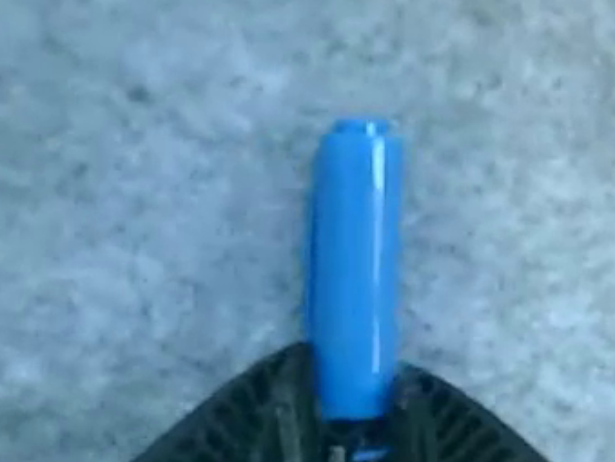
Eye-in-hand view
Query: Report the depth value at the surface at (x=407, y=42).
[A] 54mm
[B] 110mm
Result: [B] 110mm
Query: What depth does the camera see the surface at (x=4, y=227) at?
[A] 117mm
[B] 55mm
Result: [A] 117mm
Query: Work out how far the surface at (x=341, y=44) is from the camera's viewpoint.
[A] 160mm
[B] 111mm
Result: [B] 111mm
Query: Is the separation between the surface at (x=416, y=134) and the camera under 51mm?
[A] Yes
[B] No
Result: [B] No
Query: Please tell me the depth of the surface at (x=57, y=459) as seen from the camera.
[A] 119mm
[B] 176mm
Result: [A] 119mm
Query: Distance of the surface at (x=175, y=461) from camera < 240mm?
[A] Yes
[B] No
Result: [A] Yes
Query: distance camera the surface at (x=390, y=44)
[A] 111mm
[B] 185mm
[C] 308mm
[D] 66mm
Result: [A] 111mm
